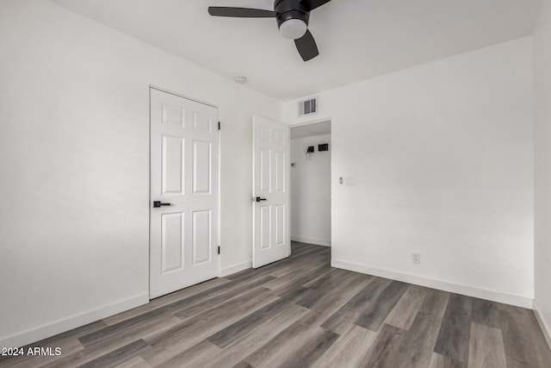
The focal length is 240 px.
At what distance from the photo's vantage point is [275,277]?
312cm

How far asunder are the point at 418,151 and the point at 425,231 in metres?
0.94

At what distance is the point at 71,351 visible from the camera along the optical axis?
170cm

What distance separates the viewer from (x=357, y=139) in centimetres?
337

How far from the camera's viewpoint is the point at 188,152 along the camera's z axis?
280 centimetres

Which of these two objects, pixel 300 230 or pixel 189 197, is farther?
pixel 300 230

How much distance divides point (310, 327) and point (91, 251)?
195 cm

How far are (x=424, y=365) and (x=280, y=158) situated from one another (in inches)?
116

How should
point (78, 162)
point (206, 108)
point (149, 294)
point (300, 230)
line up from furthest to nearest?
point (300, 230)
point (206, 108)
point (149, 294)
point (78, 162)

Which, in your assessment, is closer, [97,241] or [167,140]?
[97,241]

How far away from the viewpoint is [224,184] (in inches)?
126

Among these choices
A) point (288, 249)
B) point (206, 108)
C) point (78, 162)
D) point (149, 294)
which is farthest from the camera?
point (288, 249)

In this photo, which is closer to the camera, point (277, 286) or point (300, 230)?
point (277, 286)

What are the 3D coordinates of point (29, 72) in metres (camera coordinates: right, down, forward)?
(-1.83, -0.83, 1.81)

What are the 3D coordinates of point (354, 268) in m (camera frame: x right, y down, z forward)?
(1.09, 1.17, 3.36)

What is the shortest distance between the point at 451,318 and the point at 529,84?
231 cm

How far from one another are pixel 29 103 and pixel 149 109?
877 mm

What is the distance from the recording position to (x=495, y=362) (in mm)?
1589

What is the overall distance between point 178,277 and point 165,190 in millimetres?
988

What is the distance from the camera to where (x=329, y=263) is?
12.1 feet

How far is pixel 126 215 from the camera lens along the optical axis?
2.29 m

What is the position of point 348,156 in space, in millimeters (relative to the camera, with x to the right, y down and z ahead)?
(1036, -392, 3457)

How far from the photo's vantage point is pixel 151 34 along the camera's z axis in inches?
90.7
